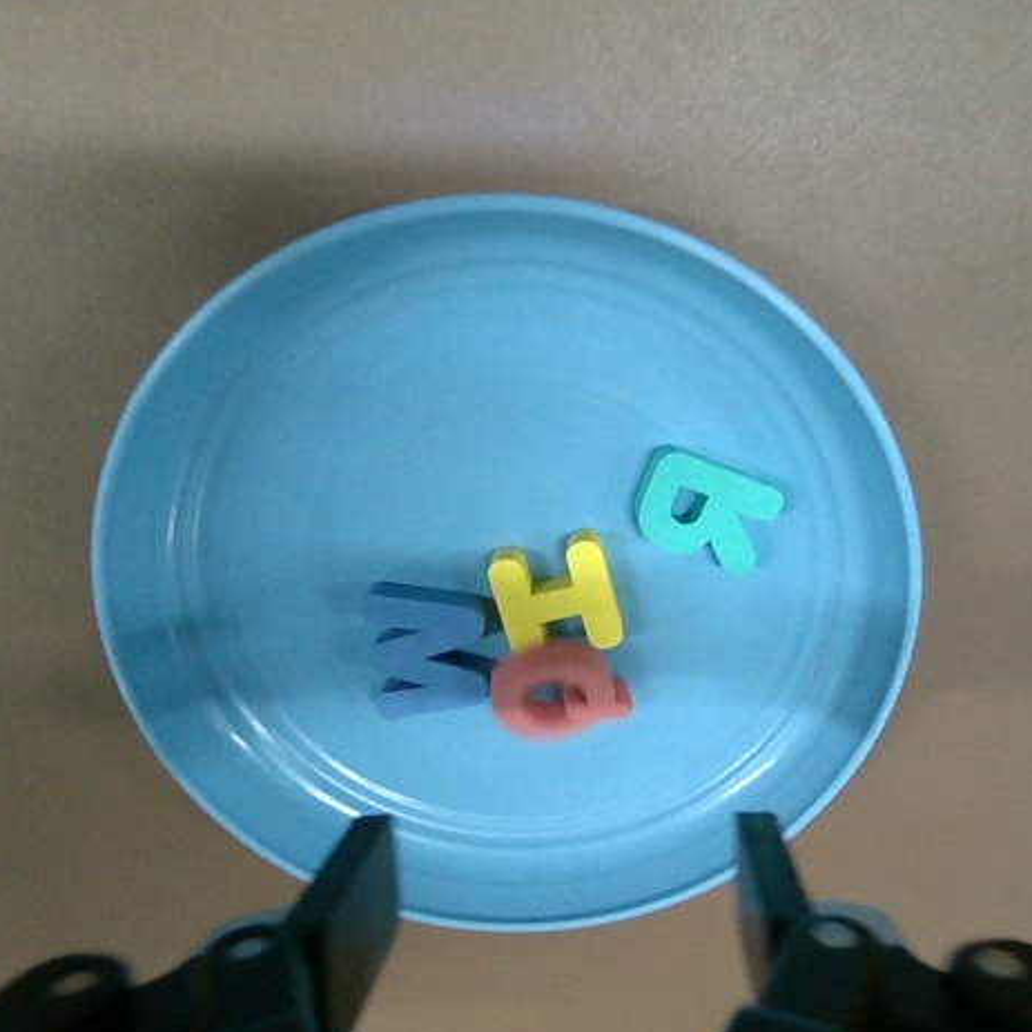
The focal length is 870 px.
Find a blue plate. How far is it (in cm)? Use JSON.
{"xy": [239, 395], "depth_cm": 19.6}
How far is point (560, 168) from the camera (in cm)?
19.2
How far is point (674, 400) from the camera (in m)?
0.208
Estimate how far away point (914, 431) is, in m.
0.221
